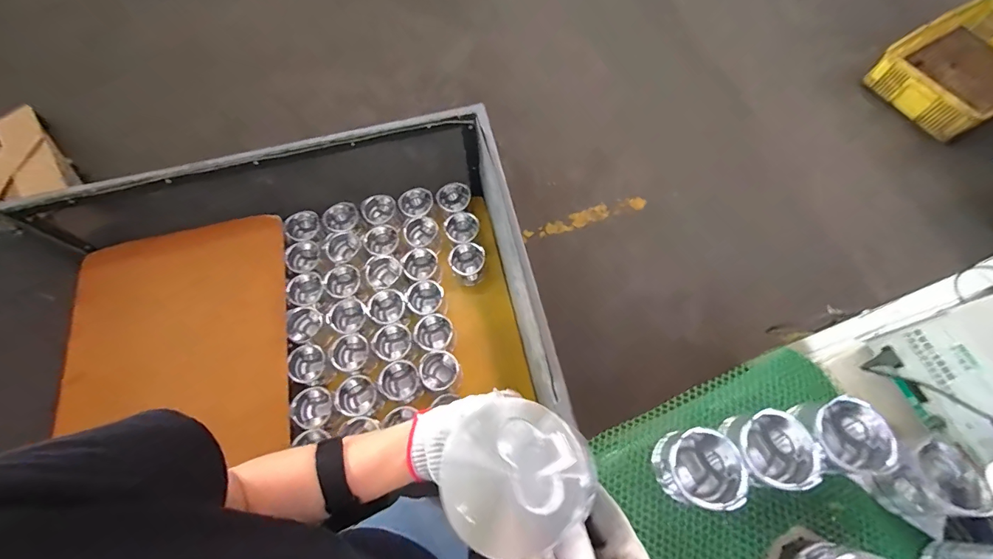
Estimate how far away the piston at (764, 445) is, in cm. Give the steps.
Opposite edges: (753, 415), (807, 490)
Physical size: about 12.1 cm
Apparent size = sqrt((807 - 753)^2 + (490 - 415)^2) = 92 px
Focal length: about 420 px
Depth = focal length * physical size / apparent size = 420 * 12.1 / 92 = 55.2 cm
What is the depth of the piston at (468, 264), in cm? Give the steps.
Opposite edges: (467, 242), (467, 285)
Physical size: about 11.3 cm
Apparent size = 285 - 242 = 43 px
Depth = focal length * physical size / apparent size = 420 * 11.3 / 43 = 110.4 cm
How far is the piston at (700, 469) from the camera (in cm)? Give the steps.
Opposite edges: (653, 469), (747, 469)
Physical size: about 12.1 cm
Apparent size = 747 - 653 = 94 px
Depth = focal length * physical size / apparent size = 420 * 12.1 / 94 = 54.1 cm
